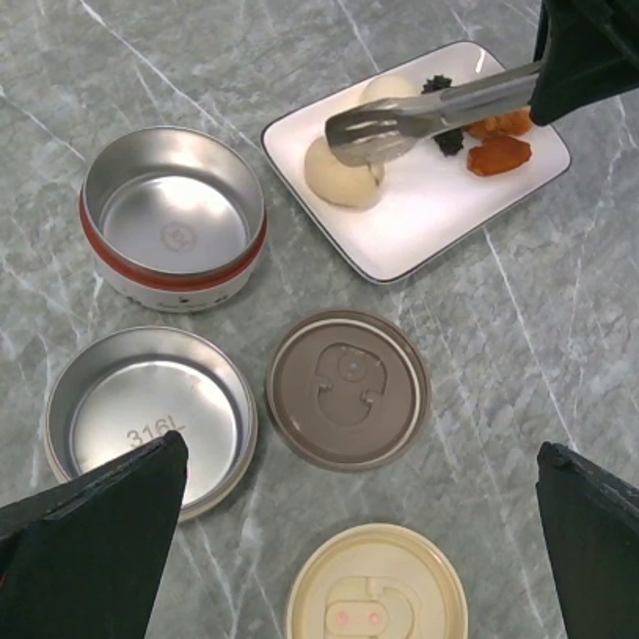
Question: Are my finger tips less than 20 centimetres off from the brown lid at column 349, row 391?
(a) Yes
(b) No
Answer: b

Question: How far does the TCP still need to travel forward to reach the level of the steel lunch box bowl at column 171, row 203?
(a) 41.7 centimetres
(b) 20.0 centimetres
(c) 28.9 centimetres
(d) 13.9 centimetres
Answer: c

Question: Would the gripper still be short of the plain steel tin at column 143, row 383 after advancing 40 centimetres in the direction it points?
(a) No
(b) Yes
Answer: a

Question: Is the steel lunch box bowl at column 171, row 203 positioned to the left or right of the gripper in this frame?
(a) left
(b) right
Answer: a

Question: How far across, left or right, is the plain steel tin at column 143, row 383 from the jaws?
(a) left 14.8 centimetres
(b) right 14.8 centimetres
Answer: a

